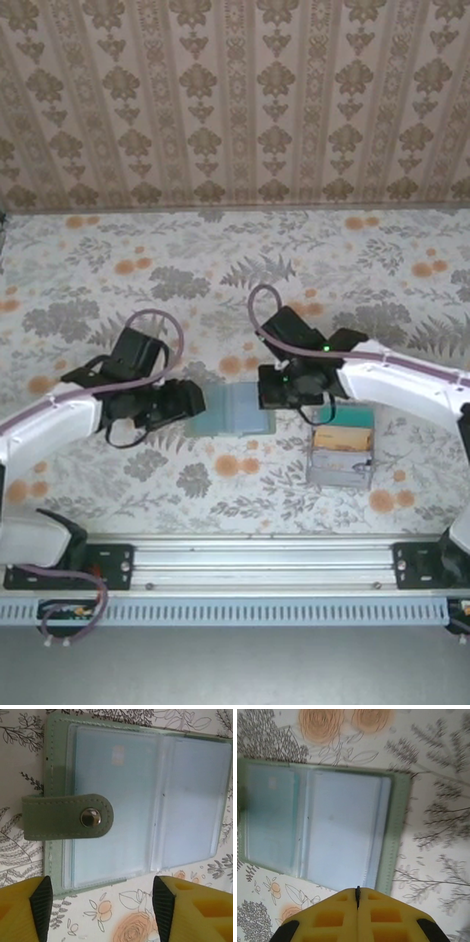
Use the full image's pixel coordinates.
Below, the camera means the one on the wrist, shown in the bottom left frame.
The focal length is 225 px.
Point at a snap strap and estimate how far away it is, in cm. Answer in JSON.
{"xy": [68, 816], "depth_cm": 10.8}
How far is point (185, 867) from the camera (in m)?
0.197
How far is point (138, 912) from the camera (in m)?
0.177
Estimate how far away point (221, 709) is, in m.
0.177
